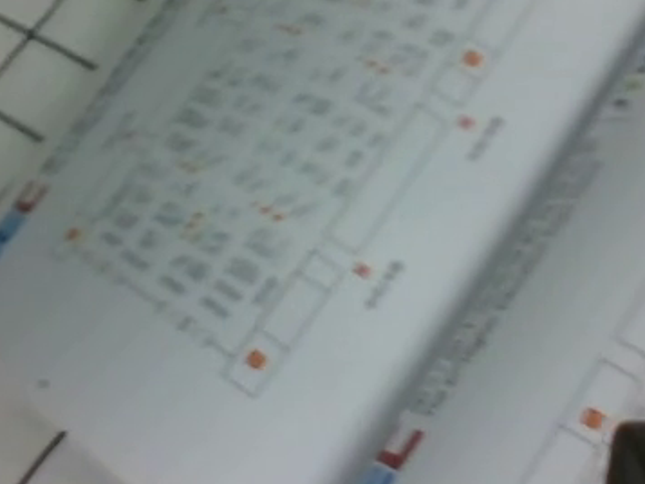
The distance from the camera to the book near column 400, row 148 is 40 centimeters.
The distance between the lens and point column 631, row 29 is 40 centimeters.
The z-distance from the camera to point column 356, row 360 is 37 centimeters.
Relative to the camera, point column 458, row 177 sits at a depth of 39 centimeters.
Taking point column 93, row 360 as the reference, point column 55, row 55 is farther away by 9 centimeters.
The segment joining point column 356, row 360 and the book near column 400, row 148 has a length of 8 centimeters.
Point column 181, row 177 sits 42 centimeters from the camera.
